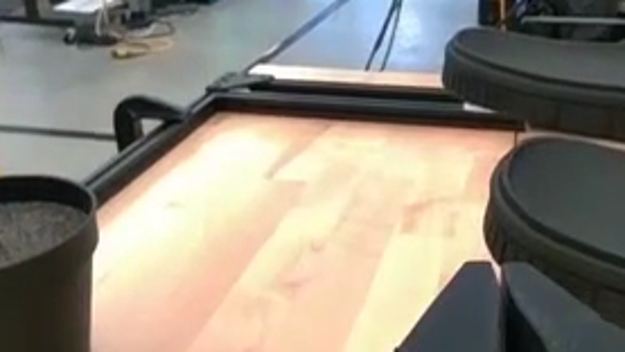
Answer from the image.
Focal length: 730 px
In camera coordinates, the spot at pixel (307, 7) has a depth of 464.7cm.
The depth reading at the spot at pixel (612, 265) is 20.6cm.
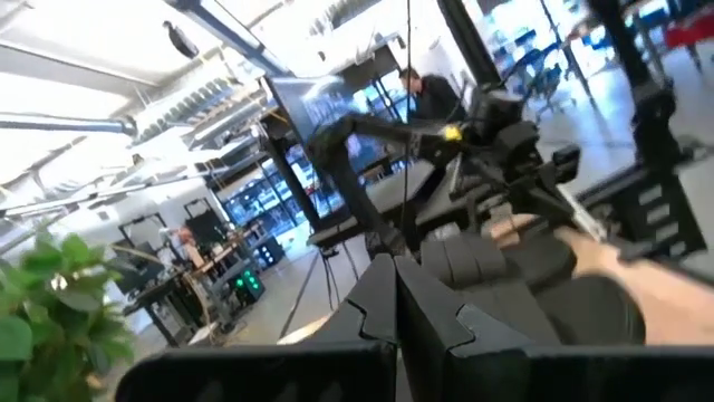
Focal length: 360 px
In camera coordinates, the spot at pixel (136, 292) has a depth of 378.0cm.
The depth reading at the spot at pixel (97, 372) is 31.3cm.
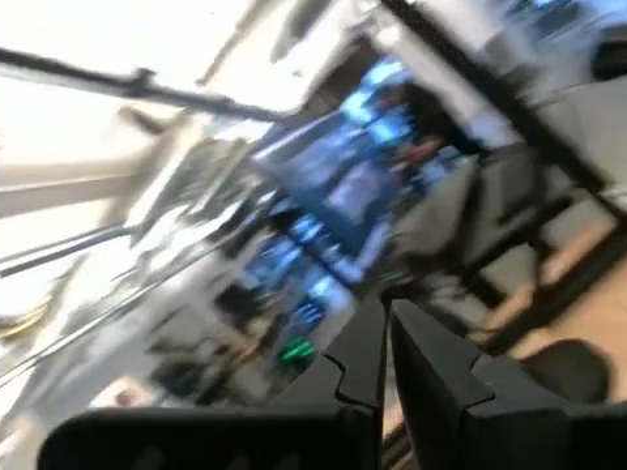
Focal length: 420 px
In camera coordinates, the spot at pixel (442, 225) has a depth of 119.6cm.
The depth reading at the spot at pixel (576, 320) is 65.4cm.
